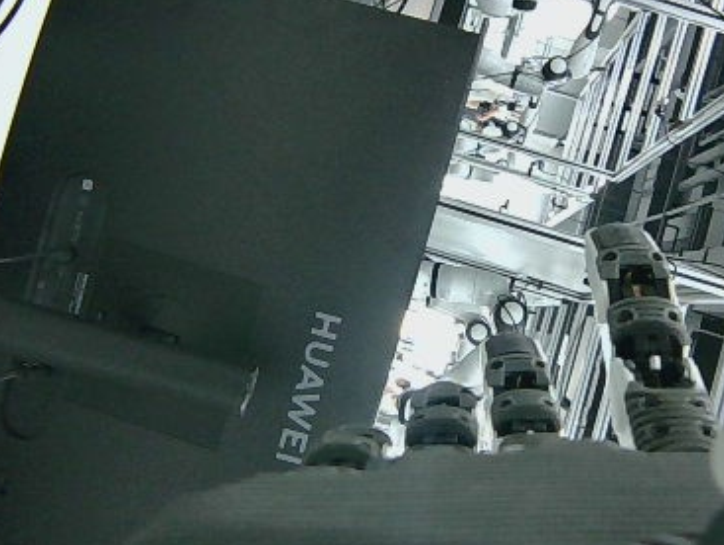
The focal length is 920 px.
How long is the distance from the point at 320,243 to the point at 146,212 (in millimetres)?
130

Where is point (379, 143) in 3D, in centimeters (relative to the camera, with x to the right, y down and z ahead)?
(1.2, -9.0, 63.9)

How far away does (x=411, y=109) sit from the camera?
0.634 meters

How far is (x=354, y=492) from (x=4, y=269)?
653 millimetres

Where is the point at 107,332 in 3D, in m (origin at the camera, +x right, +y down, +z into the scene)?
(-0.159, 0.037, 0.602)

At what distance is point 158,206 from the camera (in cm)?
67.5

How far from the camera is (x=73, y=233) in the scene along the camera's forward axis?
0.689 m

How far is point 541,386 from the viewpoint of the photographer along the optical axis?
0.238 m

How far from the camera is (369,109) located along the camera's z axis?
25.19 inches

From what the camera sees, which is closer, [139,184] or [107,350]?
[107,350]

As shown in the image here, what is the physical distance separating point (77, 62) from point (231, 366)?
262 millimetres

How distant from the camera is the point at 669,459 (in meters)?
0.102

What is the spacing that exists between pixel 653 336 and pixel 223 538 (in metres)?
0.132

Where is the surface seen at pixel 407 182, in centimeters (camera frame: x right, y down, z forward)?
(3.2, -6.3, 63.6)

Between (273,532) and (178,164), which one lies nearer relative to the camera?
(273,532)

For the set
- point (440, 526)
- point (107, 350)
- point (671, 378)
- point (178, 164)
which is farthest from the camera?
point (178, 164)

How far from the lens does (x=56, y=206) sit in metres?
0.692

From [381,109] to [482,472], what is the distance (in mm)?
555

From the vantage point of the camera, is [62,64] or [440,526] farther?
[62,64]

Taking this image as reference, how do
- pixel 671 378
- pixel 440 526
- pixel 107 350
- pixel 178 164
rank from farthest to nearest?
1. pixel 178 164
2. pixel 107 350
3. pixel 671 378
4. pixel 440 526

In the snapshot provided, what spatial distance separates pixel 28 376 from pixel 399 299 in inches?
10.91

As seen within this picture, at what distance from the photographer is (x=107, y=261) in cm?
68.4

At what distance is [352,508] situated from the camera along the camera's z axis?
94 mm
